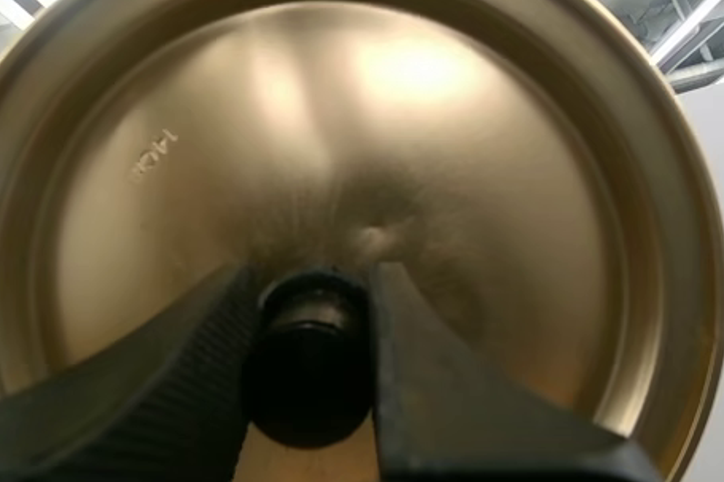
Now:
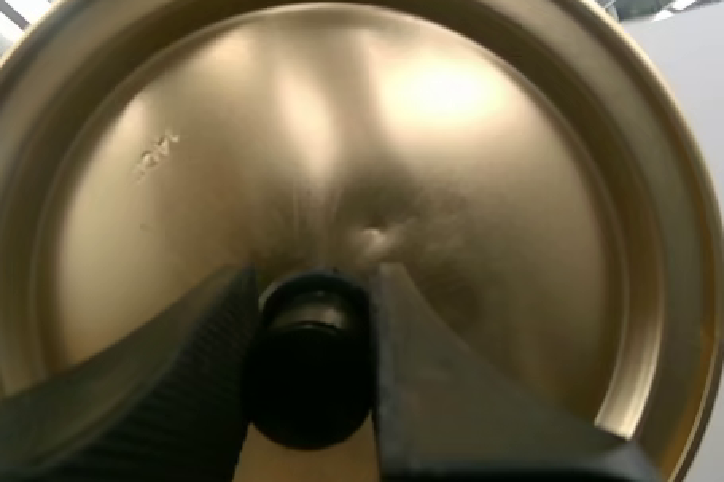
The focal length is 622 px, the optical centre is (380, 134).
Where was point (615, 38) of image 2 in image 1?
moved
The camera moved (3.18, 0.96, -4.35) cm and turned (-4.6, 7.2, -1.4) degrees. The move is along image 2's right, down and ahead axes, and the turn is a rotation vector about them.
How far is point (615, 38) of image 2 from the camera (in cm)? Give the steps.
In image 1: it moved, so can't triangulate
Depth: about 14.5 cm
